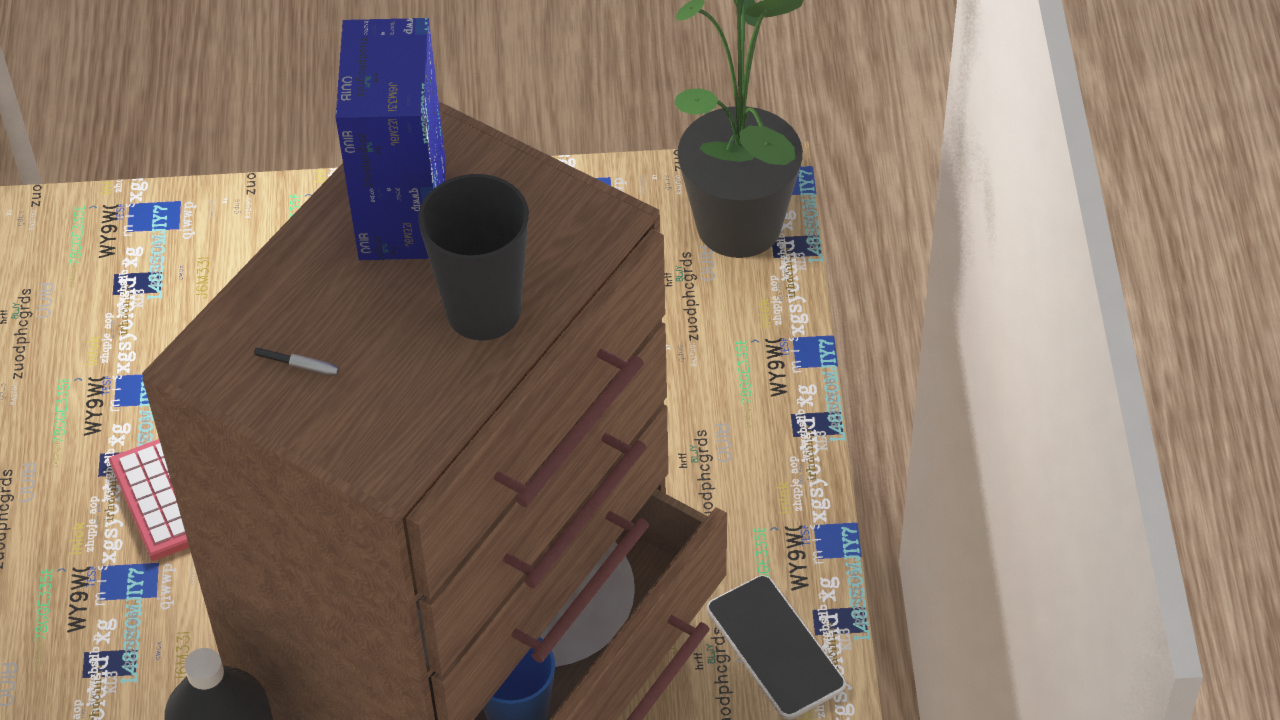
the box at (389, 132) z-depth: 7 ft
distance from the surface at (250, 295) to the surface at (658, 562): 2 ft
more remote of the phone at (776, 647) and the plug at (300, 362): the phone
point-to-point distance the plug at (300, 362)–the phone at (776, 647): 2 ft
